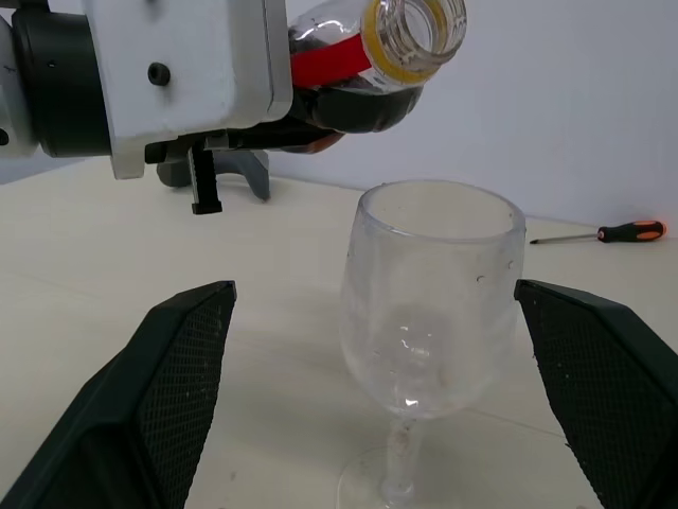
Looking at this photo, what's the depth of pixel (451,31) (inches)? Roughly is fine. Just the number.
5

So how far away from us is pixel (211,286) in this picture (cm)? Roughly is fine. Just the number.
9

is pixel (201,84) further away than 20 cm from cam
no

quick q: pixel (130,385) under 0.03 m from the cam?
no

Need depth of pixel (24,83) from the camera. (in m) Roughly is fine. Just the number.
0.12

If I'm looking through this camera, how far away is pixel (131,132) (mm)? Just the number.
119

